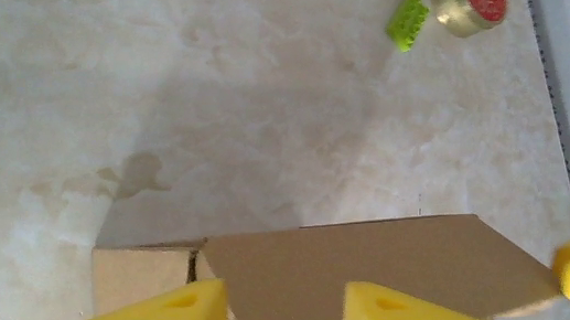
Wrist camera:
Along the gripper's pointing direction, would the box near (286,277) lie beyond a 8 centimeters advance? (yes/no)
no

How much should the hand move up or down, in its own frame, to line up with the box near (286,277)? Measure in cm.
down by 2.6 centimeters

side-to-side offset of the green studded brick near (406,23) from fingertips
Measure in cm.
right by 12.2 centimeters

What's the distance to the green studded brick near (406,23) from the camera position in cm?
43.9 centimeters

